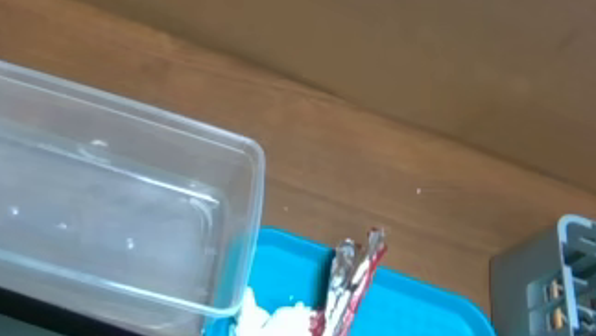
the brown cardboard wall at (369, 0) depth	696 mm
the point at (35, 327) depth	491 mm
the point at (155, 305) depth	459 mm
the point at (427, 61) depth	750 mm
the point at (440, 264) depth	720 mm
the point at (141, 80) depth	703 mm
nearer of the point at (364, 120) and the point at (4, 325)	the point at (4, 325)
